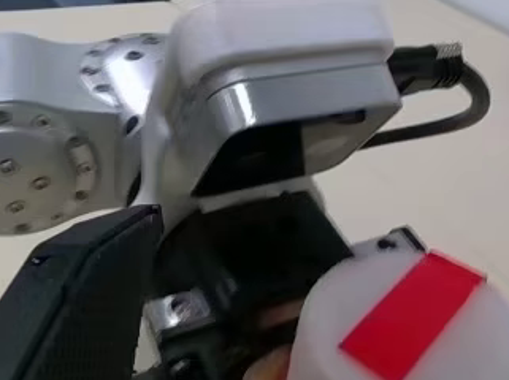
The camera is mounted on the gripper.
Input: How wide must the gripper open to fit around the red label strip located at [406, 322]?
Output: about 1.2 cm
Input: What's the depth to the red label strip located at [406, 322]?
Output: about 11.0 cm
